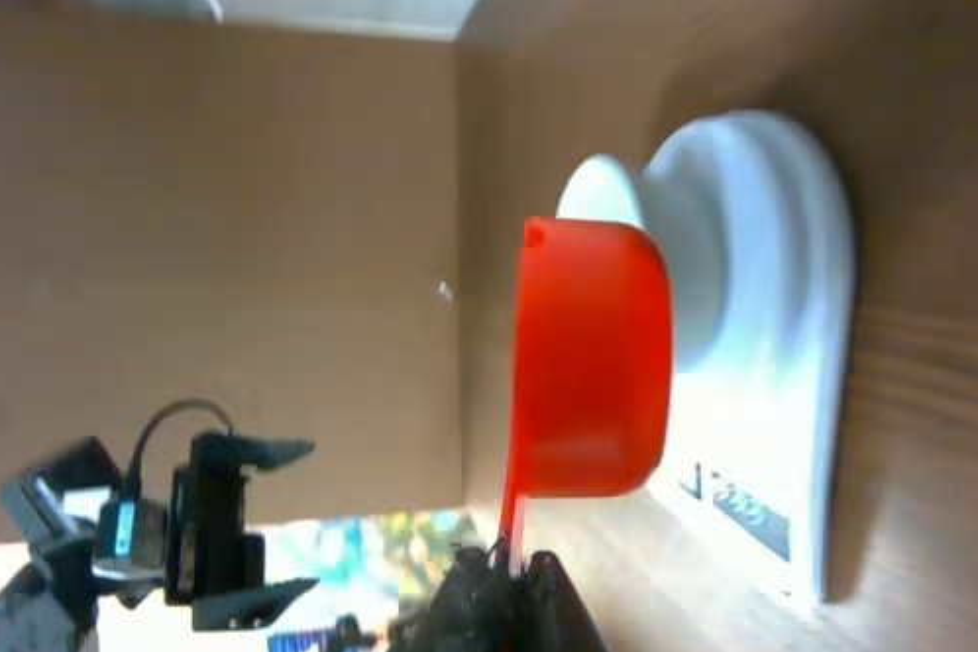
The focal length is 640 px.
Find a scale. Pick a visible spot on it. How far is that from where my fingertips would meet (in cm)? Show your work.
Where the fingertips would meet: pixel (517, 582), depth ~ 9.5 cm
Scale: pixel (735, 203), depth ~ 27.4 cm
Forward = object depth - fingertip depth = 27.4 - 9.5 = 17.9 cm
Right of the fingertips ~ 9.3 cm
Down from the fingertips ~ -9.7 cm
Total distance = sqrt(forward**2 + right**2 + down**2) = sqrt(17.9**2 + 9.3**2 + (-9.7)**2) = 22.4 cm
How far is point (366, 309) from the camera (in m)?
1.081
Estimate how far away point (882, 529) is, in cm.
25.5
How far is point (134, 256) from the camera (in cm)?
98.0
